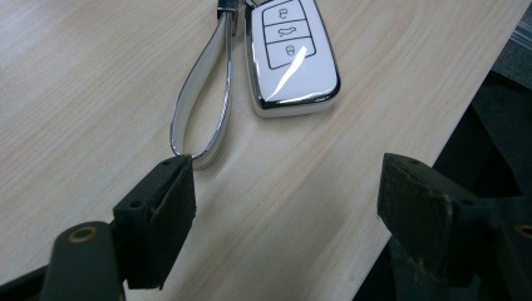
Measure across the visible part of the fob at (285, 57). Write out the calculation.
Actual size ~ 3.9 cm
Opposite edges: (248, 63), (331, 50)
Apparent size = sqrt((331 - 248)**2 + (63 - 50)**2) = 84 px
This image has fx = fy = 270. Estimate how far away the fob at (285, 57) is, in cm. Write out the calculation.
Distance from the camera = focal length * actual size / apparent size = 270 * 3.9 / 84 = 12.5 cm
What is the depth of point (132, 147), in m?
0.121
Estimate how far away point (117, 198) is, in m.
0.114
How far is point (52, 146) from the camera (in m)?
0.119
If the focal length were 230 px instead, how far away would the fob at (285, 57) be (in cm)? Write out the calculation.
Distance from the camera = focal length * actual size / apparent size = 230 * 3.9 / 84 = 10.7 cm
